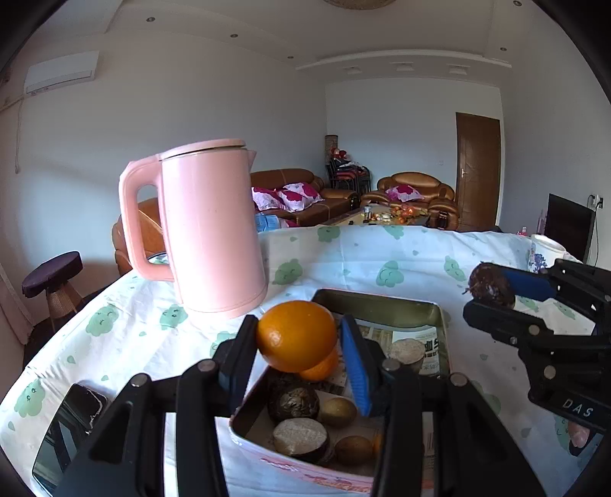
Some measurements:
pixel (346,416) range from camera (inches) = 5.8
distance camera to pixel (237,76) (inches) = 90.9
farther of pixel (480,191) and pixel (122,325) = pixel (480,191)
closest between pixel (251,237) and pixel (294,153) = pixel (251,237)
